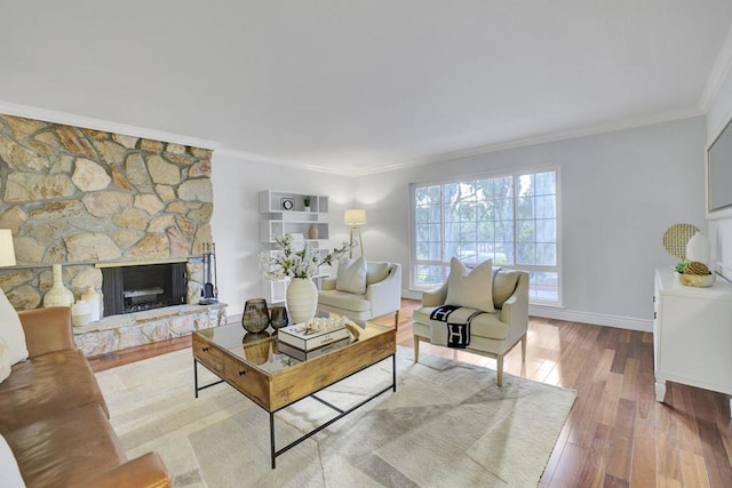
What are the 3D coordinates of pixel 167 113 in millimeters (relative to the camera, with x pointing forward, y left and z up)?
(3336, 1911, 1256)

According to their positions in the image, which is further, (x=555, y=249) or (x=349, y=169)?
(x=349, y=169)

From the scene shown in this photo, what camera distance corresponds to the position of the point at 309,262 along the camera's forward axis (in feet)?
8.32

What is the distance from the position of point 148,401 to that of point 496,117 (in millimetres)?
3920

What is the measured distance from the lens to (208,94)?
9.46ft

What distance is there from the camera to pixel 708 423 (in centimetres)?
206

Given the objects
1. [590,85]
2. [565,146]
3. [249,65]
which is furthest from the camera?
[565,146]

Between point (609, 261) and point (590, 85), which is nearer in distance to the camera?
point (590, 85)

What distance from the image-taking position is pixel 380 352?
2311mm

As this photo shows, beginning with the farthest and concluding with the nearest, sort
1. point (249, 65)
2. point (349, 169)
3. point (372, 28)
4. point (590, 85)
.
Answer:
1. point (349, 169)
2. point (590, 85)
3. point (249, 65)
4. point (372, 28)

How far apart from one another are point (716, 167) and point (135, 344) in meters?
5.54

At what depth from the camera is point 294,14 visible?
6.14 feet

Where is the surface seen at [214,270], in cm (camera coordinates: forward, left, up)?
(462, 202, -35)

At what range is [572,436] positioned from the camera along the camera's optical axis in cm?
197

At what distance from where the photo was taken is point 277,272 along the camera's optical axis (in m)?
2.50

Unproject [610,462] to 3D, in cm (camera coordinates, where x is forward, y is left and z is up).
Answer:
(175, -123, -110)

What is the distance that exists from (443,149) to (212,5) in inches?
144

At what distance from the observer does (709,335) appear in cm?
214

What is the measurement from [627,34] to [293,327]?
109 inches

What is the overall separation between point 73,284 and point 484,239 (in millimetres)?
4963

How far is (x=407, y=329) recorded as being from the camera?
160 inches

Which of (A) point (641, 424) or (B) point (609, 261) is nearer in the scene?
(A) point (641, 424)

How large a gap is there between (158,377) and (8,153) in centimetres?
252
